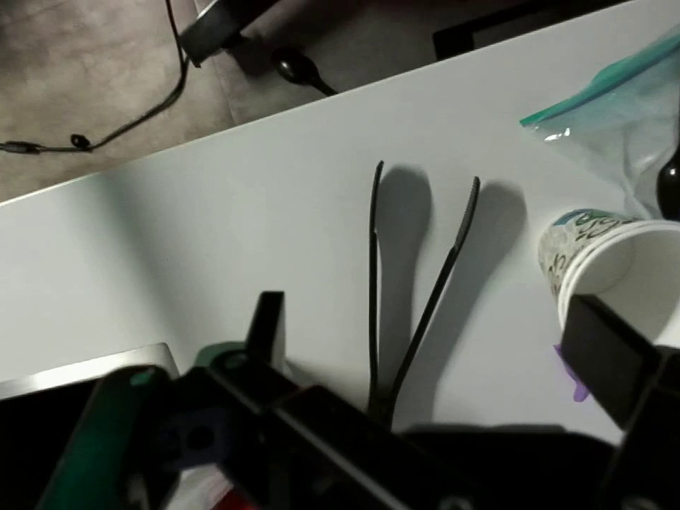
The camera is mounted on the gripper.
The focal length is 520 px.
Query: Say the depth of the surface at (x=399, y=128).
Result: 0.385 meters.
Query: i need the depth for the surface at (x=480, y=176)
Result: 0.386 meters.
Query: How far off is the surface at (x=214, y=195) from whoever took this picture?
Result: 0.417 meters.
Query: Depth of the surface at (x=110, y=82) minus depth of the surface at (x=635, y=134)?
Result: 0.987 meters.
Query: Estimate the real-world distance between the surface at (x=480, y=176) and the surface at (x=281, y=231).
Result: 0.159 meters.
